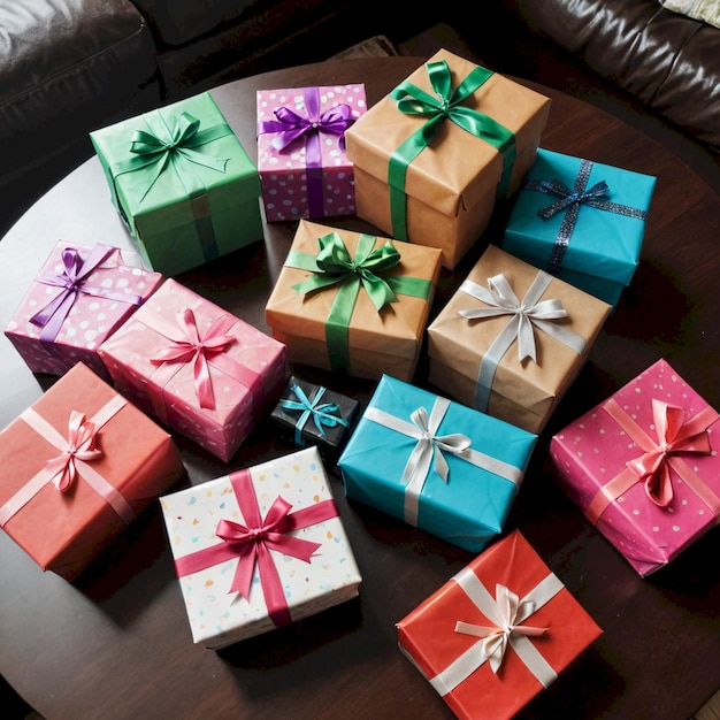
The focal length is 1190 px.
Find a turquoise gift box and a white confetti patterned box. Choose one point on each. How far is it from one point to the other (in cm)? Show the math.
Turquoise gift box: at (435, 462), depth ≈ 135.7 cm
White confetti patterned box: at (260, 548), depth ≈ 132.4 cm
Gap across the image ≈ 21.6 cm
Depth gap = 135.7 − 132.4 = 3.3 cm
Distance = √(gap across the image² + depth gap²) = √(21.6² + 3.3²) = 21.9 cm
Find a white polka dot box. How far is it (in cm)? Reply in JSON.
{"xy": [644, 467], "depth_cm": 136.6}
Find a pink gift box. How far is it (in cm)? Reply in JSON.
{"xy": [196, 368], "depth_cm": 141.0}
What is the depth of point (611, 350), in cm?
153.5
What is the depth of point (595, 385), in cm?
150.8
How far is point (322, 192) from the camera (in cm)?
159.8
